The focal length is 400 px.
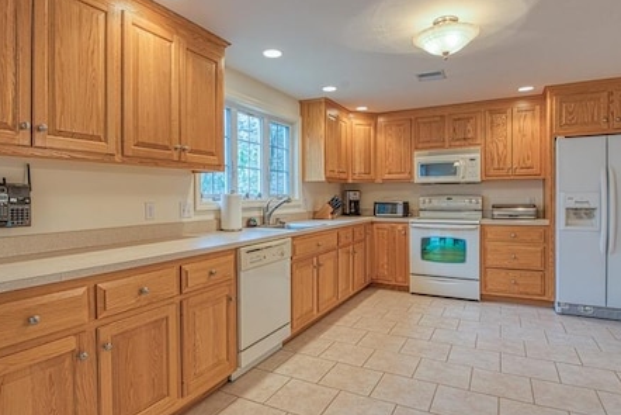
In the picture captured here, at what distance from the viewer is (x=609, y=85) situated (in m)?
3.89

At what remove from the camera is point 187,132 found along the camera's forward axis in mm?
2510

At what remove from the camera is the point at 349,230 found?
14.2 feet

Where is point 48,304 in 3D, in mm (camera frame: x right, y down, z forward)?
(-977, 360, 1440)

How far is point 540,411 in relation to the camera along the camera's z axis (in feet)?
7.43

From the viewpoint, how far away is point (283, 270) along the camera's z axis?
301 cm

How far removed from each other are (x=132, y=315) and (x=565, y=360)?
2951mm

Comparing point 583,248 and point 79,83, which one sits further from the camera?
point 583,248

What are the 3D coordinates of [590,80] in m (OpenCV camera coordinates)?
(2.70, -1.22, 3.92)

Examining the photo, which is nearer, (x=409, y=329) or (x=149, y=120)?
(x=149, y=120)

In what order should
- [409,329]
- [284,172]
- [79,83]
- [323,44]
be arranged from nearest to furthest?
[79,83] < [323,44] < [409,329] < [284,172]

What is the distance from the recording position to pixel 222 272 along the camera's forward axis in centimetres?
237

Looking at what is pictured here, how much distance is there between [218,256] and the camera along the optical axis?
2.35m

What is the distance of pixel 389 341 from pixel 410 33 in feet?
7.71

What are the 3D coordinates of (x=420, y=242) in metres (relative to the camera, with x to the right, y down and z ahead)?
(1.29, 0.41, 4.74)

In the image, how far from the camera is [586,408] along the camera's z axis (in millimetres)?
2303

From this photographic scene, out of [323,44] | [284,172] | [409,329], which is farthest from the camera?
[284,172]

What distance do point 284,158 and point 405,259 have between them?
75.5 inches

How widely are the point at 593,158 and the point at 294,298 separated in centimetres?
314

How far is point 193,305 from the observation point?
215cm

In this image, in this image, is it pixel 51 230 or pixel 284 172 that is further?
pixel 284 172

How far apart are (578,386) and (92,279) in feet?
9.40

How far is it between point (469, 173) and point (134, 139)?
3908 millimetres
